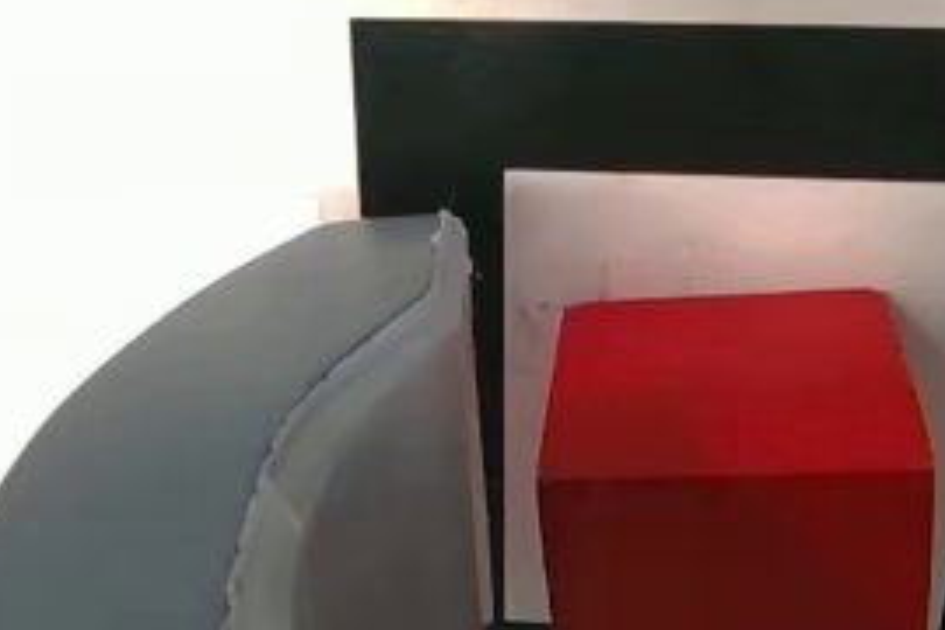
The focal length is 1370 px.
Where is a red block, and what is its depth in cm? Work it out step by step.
Location: (733, 467)
Edges: (544, 526), (929, 526)
Span in pixels = 929 - 544 = 385 px
Physical span ≈ 3.9 cm
Distance = focal length × physical span / span in pixels = 1370 × 3.9 / 385 = 13.9 cm
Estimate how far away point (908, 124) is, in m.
0.158
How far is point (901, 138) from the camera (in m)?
0.158
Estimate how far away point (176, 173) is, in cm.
17.3
